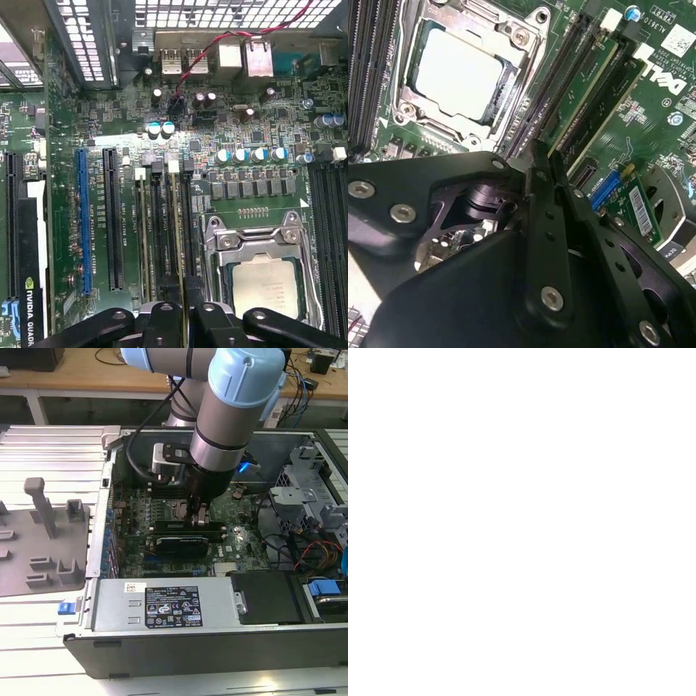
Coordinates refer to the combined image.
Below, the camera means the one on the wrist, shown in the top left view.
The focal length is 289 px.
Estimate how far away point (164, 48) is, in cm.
18.2
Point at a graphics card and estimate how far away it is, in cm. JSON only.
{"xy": [30, 289], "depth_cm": 11.5}
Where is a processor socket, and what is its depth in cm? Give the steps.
Location: (265, 286)
Endpoints: (205, 276), (312, 269)
Span in pixels = sqrt((312 - 205)**2 + (276 - 269)**2) = 107 px
True span ~ 7.4 cm
Depth = focal length * true span / span in pixels = 289 * 7.4 / 107 = 20.0 cm
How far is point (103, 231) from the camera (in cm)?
18.7
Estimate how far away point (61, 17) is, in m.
0.120
